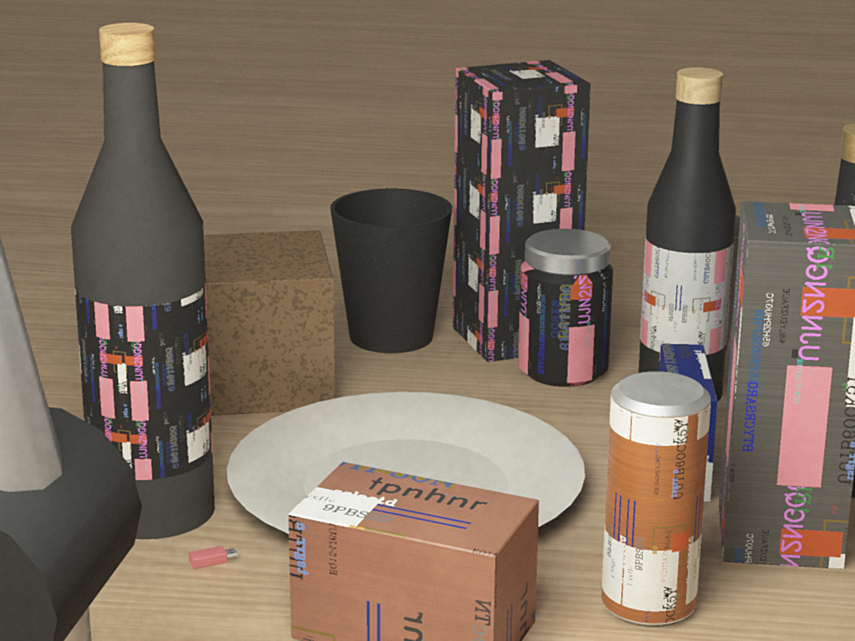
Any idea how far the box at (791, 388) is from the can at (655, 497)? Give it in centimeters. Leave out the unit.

11

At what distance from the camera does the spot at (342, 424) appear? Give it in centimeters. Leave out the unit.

123

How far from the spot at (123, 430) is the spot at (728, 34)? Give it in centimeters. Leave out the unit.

142

